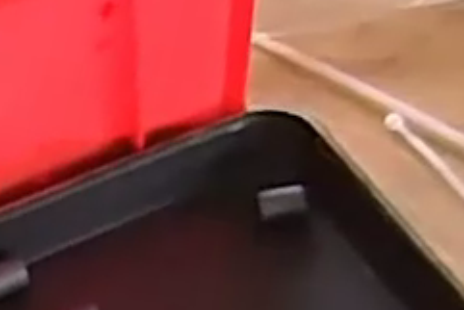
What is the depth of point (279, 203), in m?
0.49
